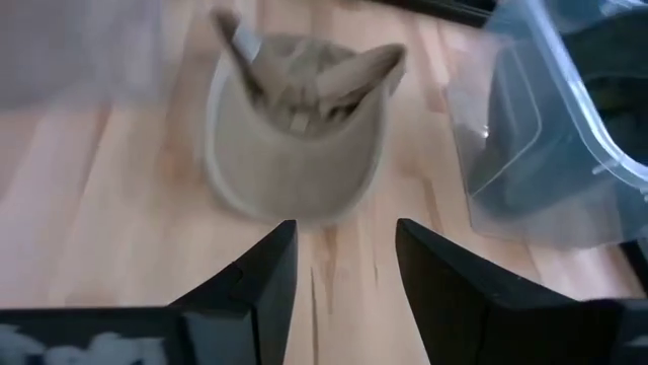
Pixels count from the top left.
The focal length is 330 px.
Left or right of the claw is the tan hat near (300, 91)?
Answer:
left
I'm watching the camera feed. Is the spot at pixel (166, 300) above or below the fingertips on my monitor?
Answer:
below
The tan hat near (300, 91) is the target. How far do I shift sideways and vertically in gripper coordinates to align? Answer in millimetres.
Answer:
left 32, up 27
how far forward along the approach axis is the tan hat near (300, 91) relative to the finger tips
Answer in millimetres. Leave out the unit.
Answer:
233
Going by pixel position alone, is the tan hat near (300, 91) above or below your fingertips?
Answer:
above
